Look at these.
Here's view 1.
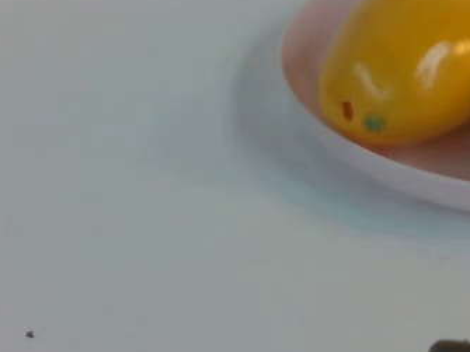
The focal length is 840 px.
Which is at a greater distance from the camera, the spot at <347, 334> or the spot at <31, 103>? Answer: The spot at <31, 103>
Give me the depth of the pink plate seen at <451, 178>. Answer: 11.7 in
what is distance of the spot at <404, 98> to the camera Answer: 12.1 in
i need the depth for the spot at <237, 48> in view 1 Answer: 16.4 in
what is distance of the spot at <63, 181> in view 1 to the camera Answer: 13.7 in
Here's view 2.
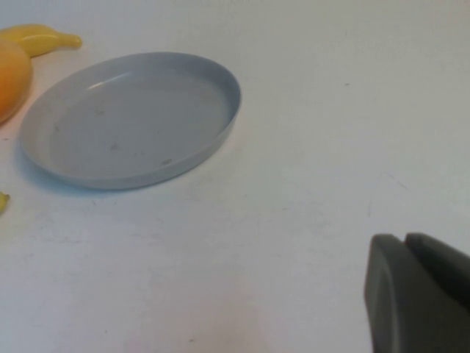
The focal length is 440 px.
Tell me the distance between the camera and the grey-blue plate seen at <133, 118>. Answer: 15.6 in
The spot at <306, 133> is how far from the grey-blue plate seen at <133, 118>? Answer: 6.0 in
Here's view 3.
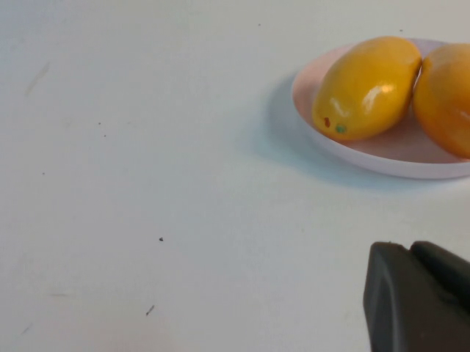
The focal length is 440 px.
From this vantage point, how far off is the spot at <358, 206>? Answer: 11.5 in
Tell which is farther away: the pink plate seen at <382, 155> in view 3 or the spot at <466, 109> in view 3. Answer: The pink plate seen at <382, 155> in view 3
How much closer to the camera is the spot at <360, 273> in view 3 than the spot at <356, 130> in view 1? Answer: 2.4 in
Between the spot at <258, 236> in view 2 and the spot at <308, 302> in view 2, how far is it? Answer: 2.2 in
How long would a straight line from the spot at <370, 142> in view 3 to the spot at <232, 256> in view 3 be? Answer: 5.4 in
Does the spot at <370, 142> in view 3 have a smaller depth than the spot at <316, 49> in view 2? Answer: Yes
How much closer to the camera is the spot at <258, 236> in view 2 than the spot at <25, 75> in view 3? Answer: 8.0 in
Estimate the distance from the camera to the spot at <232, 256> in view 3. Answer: 10.8 in
